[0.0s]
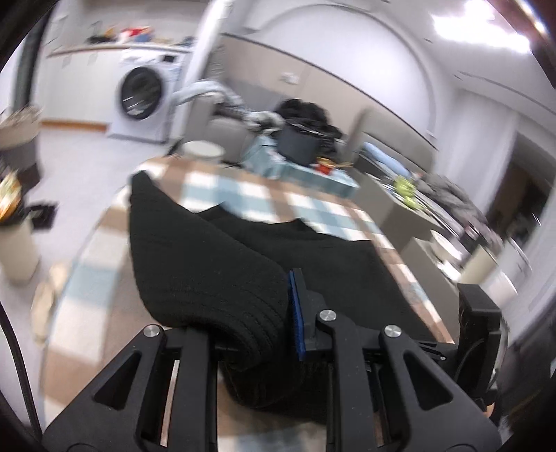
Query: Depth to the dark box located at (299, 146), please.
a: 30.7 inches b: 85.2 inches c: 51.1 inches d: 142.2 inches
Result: c
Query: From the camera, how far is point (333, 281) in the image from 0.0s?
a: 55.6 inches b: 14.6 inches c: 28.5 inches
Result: b
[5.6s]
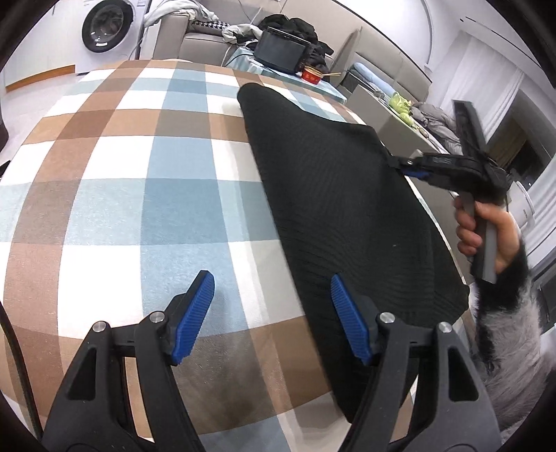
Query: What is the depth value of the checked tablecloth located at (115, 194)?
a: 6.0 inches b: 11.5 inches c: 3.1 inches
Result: a
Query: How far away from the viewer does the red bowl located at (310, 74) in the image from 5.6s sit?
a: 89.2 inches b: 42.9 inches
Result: b
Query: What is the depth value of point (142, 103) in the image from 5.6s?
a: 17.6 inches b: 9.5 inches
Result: b
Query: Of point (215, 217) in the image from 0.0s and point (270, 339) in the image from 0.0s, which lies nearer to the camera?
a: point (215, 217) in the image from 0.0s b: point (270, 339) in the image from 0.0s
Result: b
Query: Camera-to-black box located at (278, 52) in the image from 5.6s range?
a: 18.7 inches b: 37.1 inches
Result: b
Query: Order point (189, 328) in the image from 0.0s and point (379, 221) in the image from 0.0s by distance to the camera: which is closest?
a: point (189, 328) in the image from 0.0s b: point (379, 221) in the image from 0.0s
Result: a
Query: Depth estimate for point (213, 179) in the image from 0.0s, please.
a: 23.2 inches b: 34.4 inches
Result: a
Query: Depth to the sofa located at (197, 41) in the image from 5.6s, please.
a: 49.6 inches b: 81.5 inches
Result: a
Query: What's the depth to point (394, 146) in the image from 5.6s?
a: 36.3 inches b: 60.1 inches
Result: a
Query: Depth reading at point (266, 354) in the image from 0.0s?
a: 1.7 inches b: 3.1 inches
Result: b
